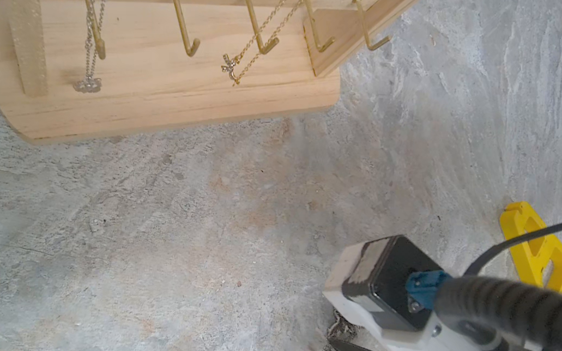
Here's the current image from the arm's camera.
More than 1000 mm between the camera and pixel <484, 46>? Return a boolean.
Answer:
False
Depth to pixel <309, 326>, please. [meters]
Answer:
0.267 m.
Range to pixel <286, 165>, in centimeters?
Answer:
28.8 cm.
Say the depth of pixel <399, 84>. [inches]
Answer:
14.9 in.
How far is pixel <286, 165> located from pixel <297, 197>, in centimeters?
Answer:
2.4 cm.
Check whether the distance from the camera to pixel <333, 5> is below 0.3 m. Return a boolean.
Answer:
True
